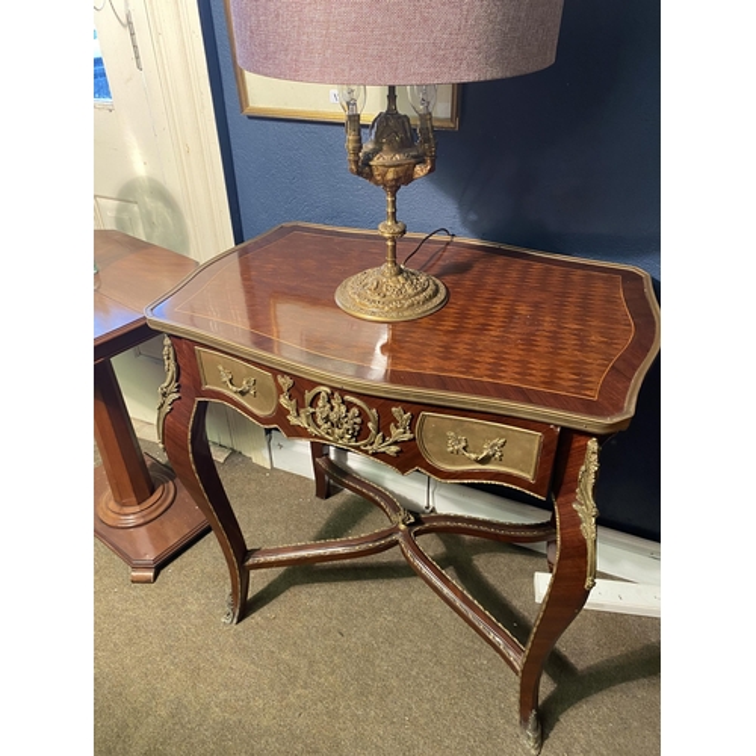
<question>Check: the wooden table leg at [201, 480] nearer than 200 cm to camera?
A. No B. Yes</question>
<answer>B.</answer>
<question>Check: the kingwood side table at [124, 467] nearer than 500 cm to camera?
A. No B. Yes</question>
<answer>B.</answer>
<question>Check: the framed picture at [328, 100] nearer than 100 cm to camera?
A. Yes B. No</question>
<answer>B.</answer>
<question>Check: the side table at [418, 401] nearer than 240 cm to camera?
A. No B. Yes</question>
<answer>B.</answer>
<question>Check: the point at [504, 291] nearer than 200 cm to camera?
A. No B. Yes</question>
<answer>B.</answer>
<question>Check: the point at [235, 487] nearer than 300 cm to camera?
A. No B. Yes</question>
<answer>B.</answer>
